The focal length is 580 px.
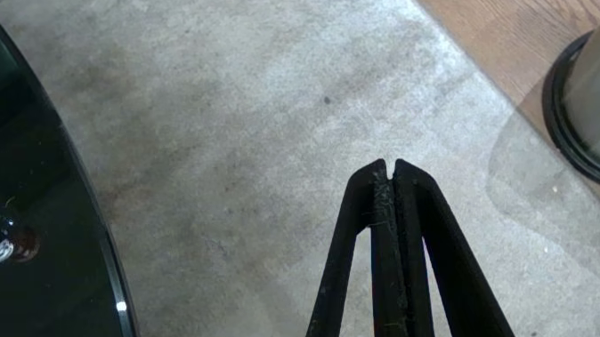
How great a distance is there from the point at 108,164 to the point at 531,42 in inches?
23.98

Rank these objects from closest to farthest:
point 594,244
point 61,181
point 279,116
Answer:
1. point 61,181
2. point 594,244
3. point 279,116

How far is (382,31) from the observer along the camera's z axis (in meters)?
0.832

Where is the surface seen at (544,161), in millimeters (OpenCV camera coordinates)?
(324, -9, 747)

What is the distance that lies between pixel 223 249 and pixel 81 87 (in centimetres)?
31.7

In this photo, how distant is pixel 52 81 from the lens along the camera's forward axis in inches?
33.56

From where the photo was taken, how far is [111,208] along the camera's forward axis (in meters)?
0.782

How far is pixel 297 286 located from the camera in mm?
724

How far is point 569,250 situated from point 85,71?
0.704 m

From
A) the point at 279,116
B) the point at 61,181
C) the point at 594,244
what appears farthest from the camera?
the point at 279,116

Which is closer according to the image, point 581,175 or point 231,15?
point 581,175

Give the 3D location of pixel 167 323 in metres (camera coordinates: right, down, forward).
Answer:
(-0.165, 0.196, 0.725)

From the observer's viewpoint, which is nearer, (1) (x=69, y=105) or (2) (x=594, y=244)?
(2) (x=594, y=244)

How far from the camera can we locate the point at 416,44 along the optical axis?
2.689 feet

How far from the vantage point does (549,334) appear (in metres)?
0.676

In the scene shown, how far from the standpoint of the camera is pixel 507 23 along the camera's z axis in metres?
0.821

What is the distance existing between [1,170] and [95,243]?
0.236 ft

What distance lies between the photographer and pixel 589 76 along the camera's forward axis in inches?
26.57

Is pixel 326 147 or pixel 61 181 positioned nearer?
pixel 61 181

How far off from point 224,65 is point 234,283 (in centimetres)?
30.9

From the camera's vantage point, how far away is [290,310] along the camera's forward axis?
0.715m

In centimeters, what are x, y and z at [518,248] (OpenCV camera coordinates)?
(27.9, 10.3, 71.4)

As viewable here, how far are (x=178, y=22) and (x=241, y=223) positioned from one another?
12.48 inches
